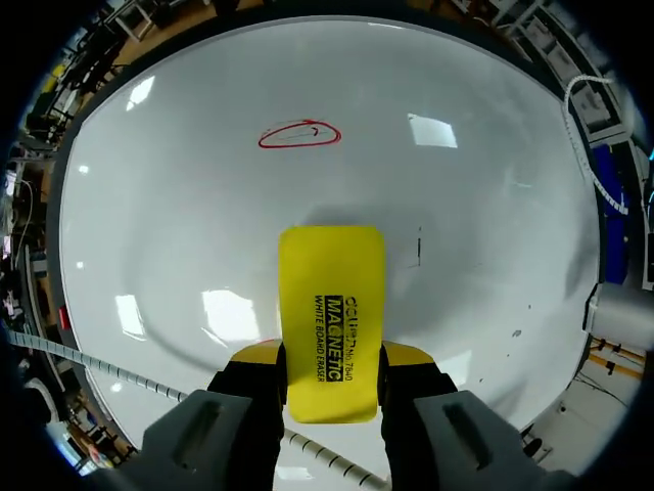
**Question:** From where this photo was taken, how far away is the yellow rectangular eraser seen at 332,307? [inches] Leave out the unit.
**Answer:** 3.5

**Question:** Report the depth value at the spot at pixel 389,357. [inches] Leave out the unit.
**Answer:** 3.2

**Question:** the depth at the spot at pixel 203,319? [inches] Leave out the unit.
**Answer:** 4.9

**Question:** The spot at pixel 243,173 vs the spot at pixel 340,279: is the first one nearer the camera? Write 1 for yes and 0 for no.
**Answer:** 0

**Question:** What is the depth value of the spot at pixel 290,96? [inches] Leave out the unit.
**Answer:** 4.8

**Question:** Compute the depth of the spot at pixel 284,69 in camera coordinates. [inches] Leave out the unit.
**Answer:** 4.8

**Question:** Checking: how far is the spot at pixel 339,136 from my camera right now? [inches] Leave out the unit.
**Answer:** 4.9

